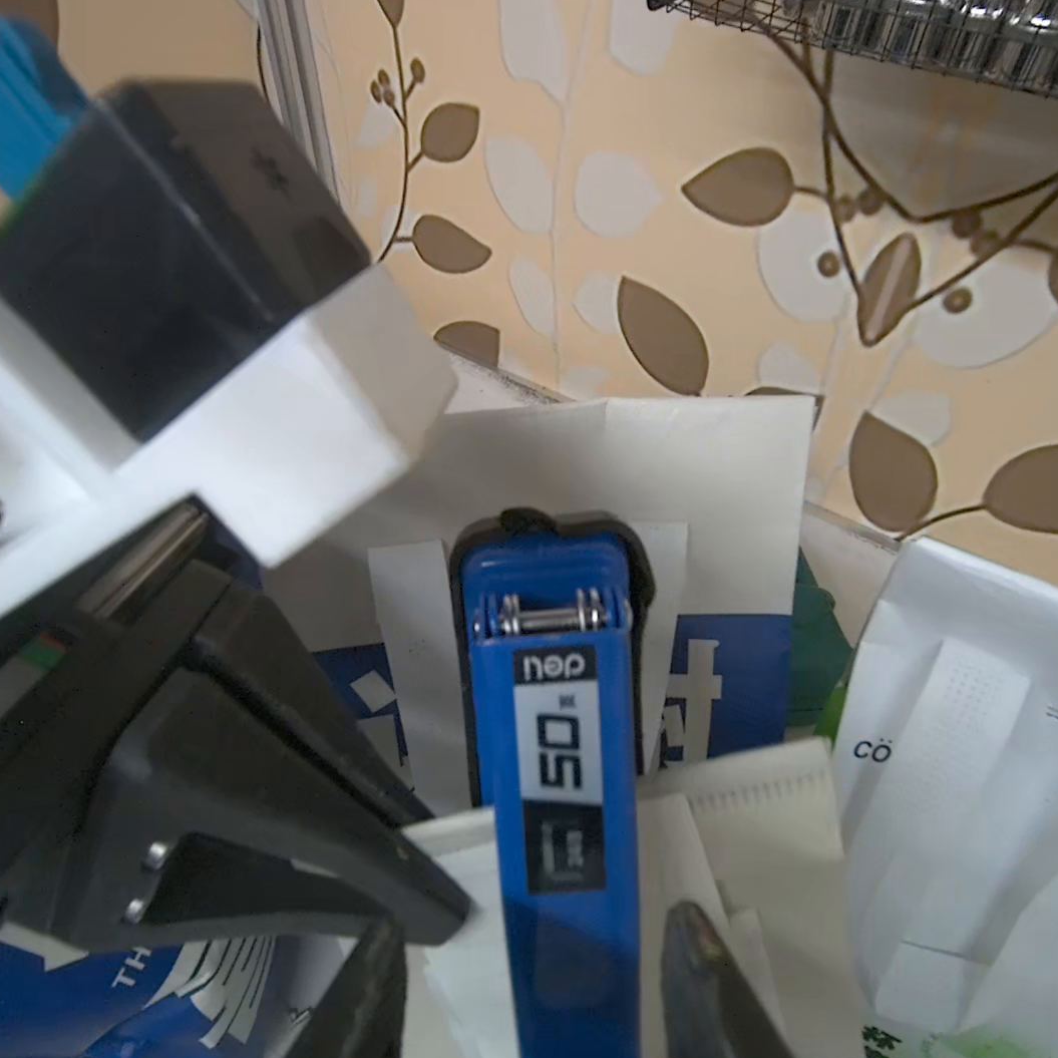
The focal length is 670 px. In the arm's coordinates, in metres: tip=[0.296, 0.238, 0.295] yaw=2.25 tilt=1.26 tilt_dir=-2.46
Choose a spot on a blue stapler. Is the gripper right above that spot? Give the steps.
Blue stapler: pixel (568, 775)
Where the gripper would land: (526, 984)
Error right in the picture ≈ 0.006 m
Error up in the picture ≈ 0.021 m
Picture right, in the arm's axes = (cos(yaw), sin(yaw)) = (cos(2.25), sin(2.25)) = (-0.628, 0.778)
Picture up, in the arm's axes = (-sin(yaw), cos(yaw)) = (-0.778, -0.628)
Move = error right × picture right + error up × picture up = 0.006 × (-0.628, 0.778) + 0.021 × (-0.778, -0.628) = (-0.020, -0.009) m
Target = tip + move = (0.296, 0.238) + (-0.020, -0.009) = (0.276, 0.229) m
Distance to move = √((-0.020)² + (-0.009)²) = 0.022 m
Lined up (within 0.02 m)? 0.022 ≥ 0.02, so no
